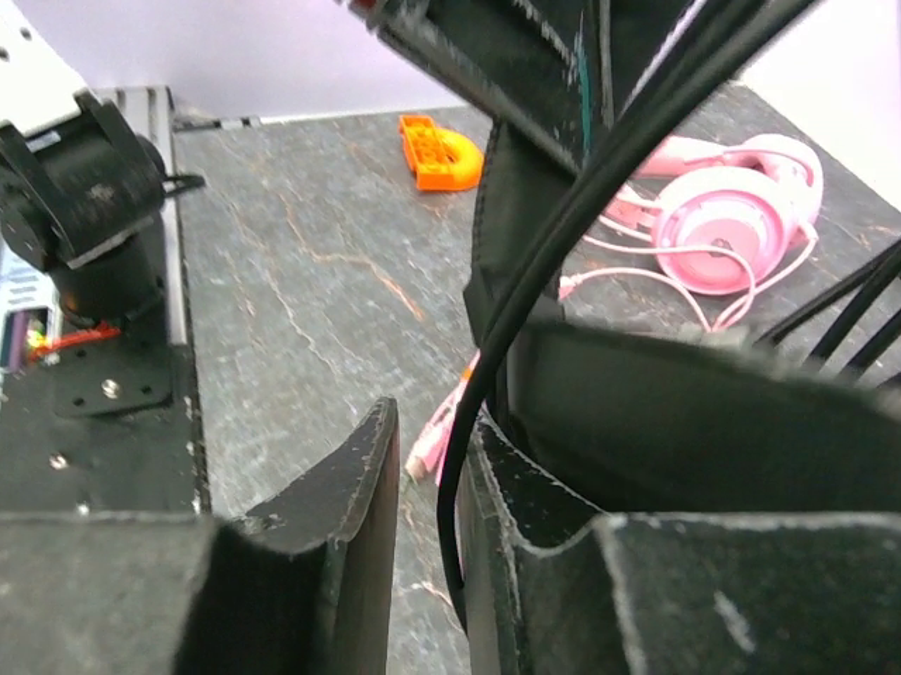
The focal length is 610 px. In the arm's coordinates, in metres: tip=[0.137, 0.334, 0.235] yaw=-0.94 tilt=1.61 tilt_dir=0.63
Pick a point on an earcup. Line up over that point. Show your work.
Earcup: pixel (724, 204)
Going straight down, the gripper lands at: (387, 653)
Error right in the picture ≈ 0.235 m
Error up in the picture ≈ 0.291 m
Picture right, in the arm's axes = (cos(yaw), sin(yaw)) = (cos(-0.94), sin(-0.94)) = (0.590, -0.808)
Picture up, in the arm's axes = (-sin(yaw), cos(yaw)) = (0.808, 0.590)
Move = error right * picture right + error up * picture up = 0.235 * (0.590, -0.808) + 0.291 * (0.808, 0.590) = (0.374, -0.018) m
New position = tip + move = (0.137, 0.334) + (0.374, -0.018) = (0.511, 0.316) m
Length of the move = sqrt(0.374^2 + (-0.018)^2) = 0.374 m
Already lined up (within 0.02 m)? 0.374 >= 0.02, so no
